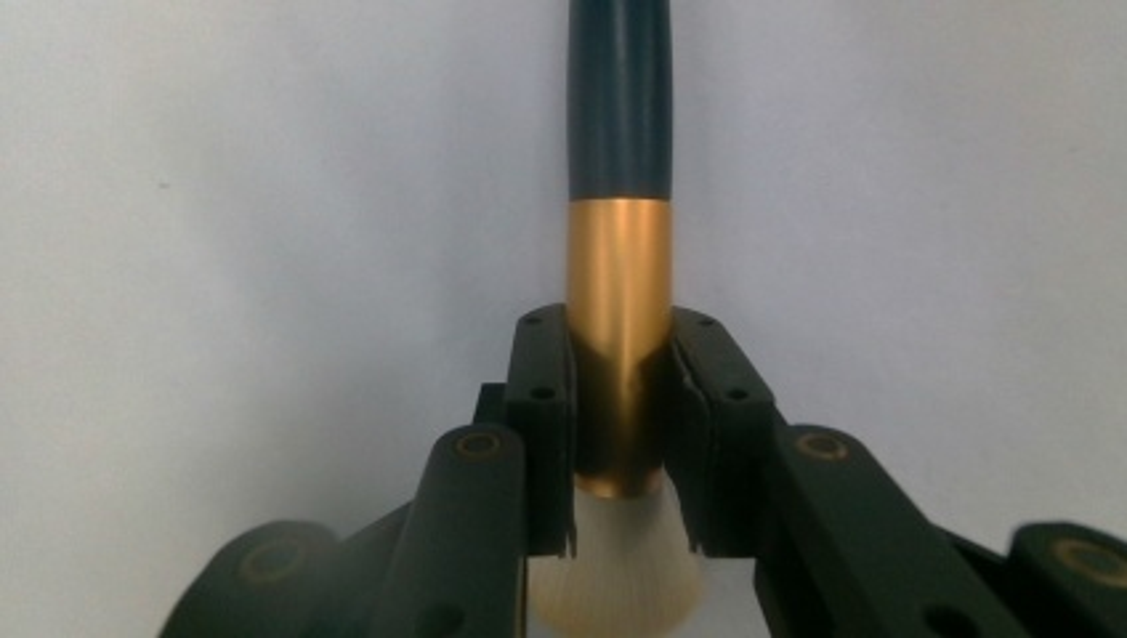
Query: What's the gold ferrule at (620, 232)'s width?
Result: 0.5 inches or so.
Query: Estimate the actual length of the gold ferrule at (620, 232).
Result: It's about 1.6 inches long.
